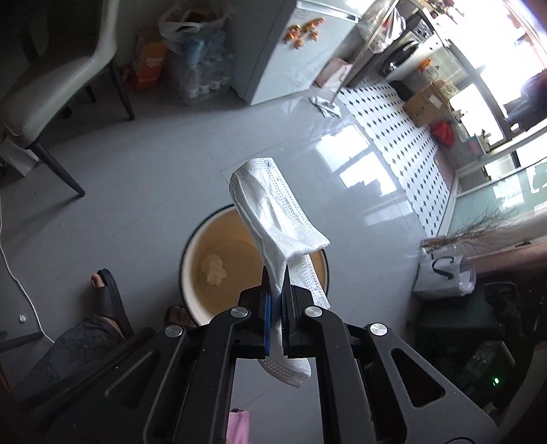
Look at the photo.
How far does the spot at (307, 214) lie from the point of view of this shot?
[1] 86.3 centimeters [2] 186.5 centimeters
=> [1] 86.3 centimeters
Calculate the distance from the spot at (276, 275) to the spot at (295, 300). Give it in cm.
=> 1.9 centimeters.
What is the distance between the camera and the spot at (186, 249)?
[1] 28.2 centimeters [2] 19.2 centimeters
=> [1] 28.2 centimeters
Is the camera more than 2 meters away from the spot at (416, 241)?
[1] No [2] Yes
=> [1] No
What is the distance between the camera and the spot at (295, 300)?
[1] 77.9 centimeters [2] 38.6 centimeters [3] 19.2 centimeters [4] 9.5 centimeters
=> [4] 9.5 centimeters
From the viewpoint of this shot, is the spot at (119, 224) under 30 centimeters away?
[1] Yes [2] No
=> [2] No
